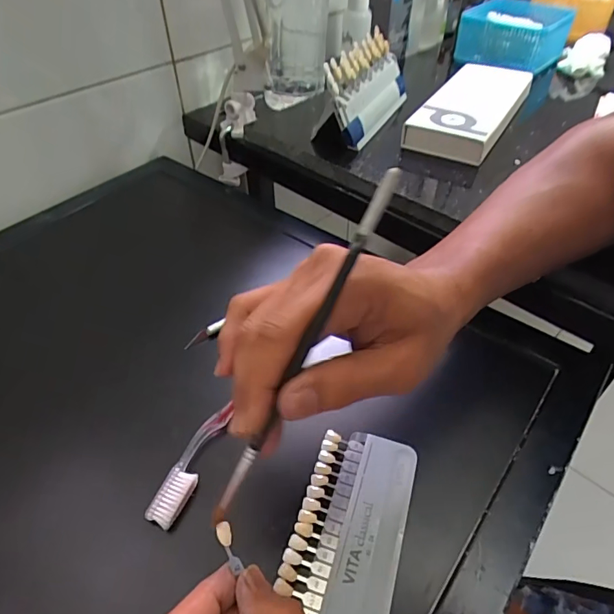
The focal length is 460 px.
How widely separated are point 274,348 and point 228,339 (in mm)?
69

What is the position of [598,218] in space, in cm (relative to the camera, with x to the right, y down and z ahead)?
(21.3, -6.5, 33.4)

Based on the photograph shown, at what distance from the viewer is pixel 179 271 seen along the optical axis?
0.613 metres

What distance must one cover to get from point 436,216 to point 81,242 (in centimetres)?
43.2

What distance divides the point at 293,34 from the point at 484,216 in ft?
1.596

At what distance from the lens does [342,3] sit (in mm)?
680

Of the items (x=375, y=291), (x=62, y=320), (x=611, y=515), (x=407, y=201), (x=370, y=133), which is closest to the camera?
(x=375, y=291)

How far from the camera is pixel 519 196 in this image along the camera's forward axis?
331mm

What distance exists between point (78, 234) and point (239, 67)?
28.3 cm

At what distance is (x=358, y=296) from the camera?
20.9 centimetres

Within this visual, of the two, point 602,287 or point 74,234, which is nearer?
point 602,287

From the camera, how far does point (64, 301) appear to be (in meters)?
0.602

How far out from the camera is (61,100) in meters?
0.554

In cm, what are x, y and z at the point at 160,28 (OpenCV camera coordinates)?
(-18.9, -36.1, 59.1)

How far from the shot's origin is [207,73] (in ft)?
2.236

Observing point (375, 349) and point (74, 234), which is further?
point (74, 234)

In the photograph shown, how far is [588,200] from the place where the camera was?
1.072 ft

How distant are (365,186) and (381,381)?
0.297m

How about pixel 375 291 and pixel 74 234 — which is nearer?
pixel 375 291

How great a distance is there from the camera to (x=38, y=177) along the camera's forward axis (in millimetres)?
632

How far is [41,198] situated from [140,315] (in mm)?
223

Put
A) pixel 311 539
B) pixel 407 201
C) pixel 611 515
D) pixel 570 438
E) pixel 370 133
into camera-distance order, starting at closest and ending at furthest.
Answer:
pixel 311 539, pixel 570 438, pixel 407 201, pixel 370 133, pixel 611 515

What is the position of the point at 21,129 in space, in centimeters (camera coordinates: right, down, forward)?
(-36.3, -22.6, 57.9)
